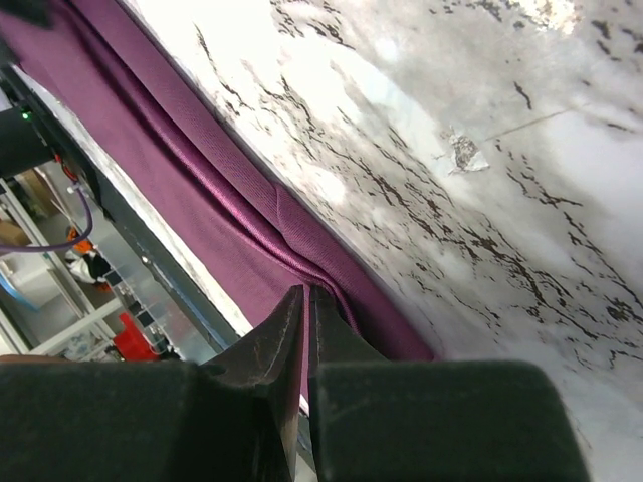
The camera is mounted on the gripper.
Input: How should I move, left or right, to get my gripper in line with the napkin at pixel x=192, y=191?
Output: left
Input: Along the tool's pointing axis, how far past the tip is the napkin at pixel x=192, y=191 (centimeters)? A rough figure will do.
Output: 4
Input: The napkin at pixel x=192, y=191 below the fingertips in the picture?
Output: no
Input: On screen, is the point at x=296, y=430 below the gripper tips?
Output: yes
